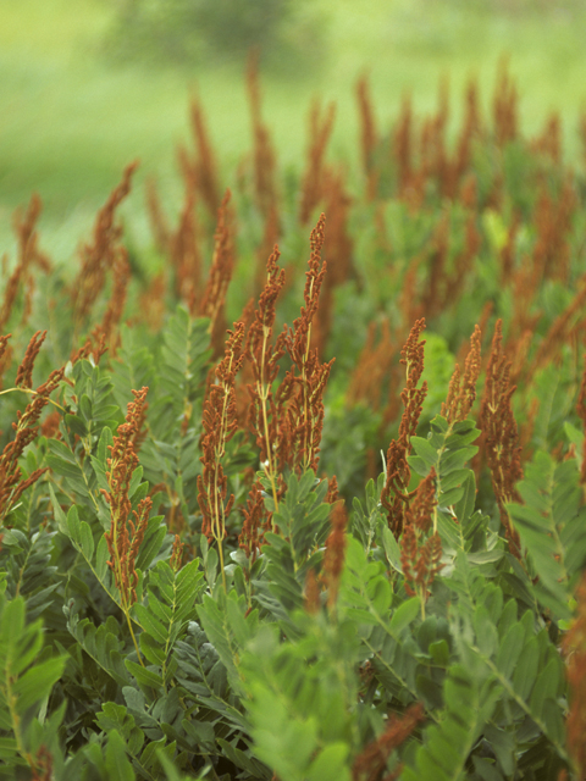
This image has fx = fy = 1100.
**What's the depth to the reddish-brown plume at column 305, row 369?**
about 40.6 inches

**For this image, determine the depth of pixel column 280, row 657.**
about 31.5 inches

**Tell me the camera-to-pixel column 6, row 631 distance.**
about 33.1 inches

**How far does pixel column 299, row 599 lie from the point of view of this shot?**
about 37.7 inches

